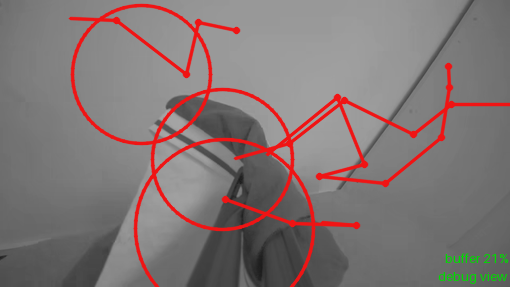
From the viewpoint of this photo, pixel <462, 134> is sixty-eight centimetres away.
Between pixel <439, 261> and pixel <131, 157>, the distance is seventy-two centimetres.
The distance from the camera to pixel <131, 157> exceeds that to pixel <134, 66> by ten centimetres.
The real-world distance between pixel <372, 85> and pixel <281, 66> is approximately forty-one centimetres.
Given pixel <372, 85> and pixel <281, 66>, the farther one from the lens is pixel <372, 85>.
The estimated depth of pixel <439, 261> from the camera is thirty-nine centimetres.
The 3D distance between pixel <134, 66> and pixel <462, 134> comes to one hundred five centimetres.
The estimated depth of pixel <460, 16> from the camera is sixty-three centimetres.
